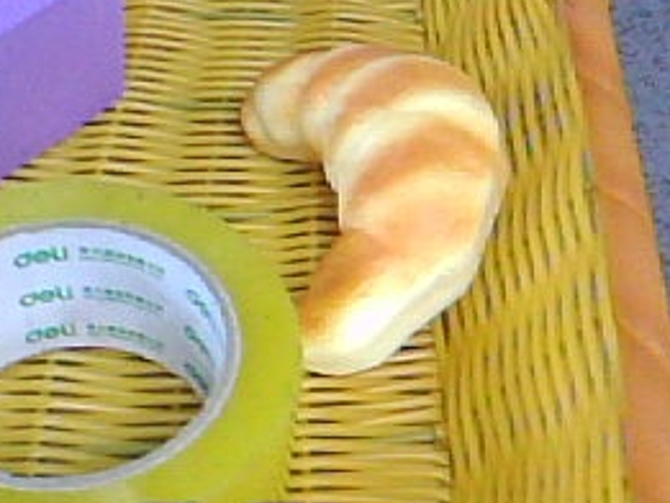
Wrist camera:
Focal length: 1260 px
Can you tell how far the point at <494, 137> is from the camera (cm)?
roughly 34.8 centimetres
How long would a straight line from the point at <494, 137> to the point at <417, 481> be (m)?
roughly 0.095 metres
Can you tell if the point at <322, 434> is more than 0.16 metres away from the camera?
yes
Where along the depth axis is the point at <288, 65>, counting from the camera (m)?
roughly 0.383 metres
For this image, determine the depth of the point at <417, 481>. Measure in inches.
roughly 12.7 inches
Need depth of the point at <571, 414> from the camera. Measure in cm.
roughly 29.4 centimetres
